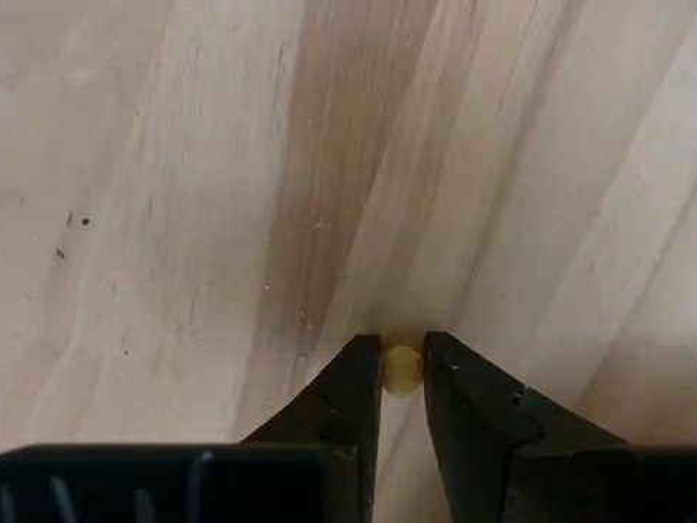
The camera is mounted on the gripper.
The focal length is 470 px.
1. Tell me the distance from the viewpoint to the single cereal ball at pixel x=401, y=369.
[a] 6.4 inches
[b] 4.0 inches
[b] 4.0 inches
2. I want to know how far the spot at pixel x=388, y=363 is from the camera.
[a] 2.6 inches
[b] 4.0 inches
[c] 1.7 inches
[d] 1.1 inches
[b] 4.0 inches
3. Need the farther of the spot at pixel x=545, y=352 and the spot at pixel x=487, y=487 from the camera.
[a] the spot at pixel x=487, y=487
[b] the spot at pixel x=545, y=352
[b] the spot at pixel x=545, y=352
4. distance the single cereal ball at pixel x=401, y=369 and the spot at pixel x=331, y=384
[a] 1.8 inches
[b] 1.2 inches
[b] 1.2 inches
5. Which object lies further away from the lens, the spot at pixel x=331, y=384 or the spot at pixel x=433, y=227?
[a] the spot at pixel x=331, y=384
[b] the spot at pixel x=433, y=227
[b] the spot at pixel x=433, y=227
6. What is the depth value of the spot at pixel x=414, y=272?
[a] 15.8 inches
[b] 4.0 inches
[c] 7.9 inches
[b] 4.0 inches
7. Compute the norm of the vector from the spot at pixel x=388, y=363 to the spot at pixel x=545, y=352.
[a] 1.5 inches
[b] 2.7 inches
[a] 1.5 inches
8. What depth does the camera see the spot at pixel x=398, y=146 at?
[a] 5.5 inches
[b] 8.4 inches
[c] 2.4 inches
[d] 3.7 inches
[d] 3.7 inches
